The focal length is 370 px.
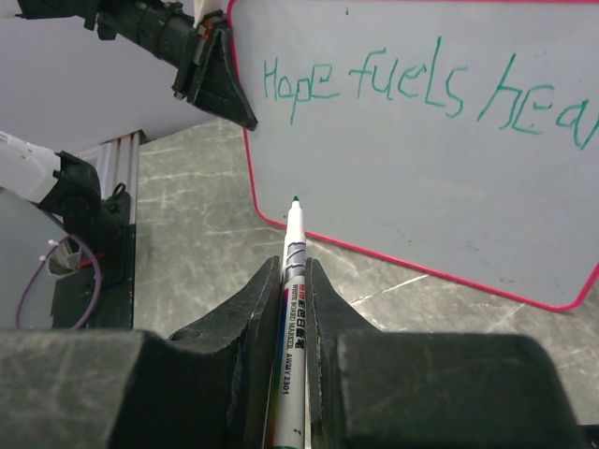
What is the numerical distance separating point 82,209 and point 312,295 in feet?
1.711

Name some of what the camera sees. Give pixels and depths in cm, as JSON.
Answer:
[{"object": "whiteboard", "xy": [402, 187], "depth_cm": 41.3}]

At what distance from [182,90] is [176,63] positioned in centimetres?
3.1

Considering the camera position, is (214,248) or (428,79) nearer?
(428,79)

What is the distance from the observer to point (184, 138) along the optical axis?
75.7 centimetres

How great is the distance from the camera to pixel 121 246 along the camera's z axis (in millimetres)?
587

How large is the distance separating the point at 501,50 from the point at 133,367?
1.133 feet

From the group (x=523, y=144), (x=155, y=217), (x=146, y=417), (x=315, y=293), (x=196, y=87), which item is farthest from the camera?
(x=155, y=217)

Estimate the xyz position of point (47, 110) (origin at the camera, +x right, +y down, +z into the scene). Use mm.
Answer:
(-513, -221, 720)

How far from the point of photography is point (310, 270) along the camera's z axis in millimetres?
132

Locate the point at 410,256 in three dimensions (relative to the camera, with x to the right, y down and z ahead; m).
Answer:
(0.132, 0.044, 0.467)

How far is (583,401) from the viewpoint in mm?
349

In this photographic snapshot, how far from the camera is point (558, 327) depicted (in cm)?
39.4

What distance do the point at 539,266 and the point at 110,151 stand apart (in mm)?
794

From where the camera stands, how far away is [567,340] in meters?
0.384

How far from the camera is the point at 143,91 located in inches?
29.33

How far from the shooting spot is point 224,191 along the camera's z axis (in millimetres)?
634

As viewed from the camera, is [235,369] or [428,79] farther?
[428,79]
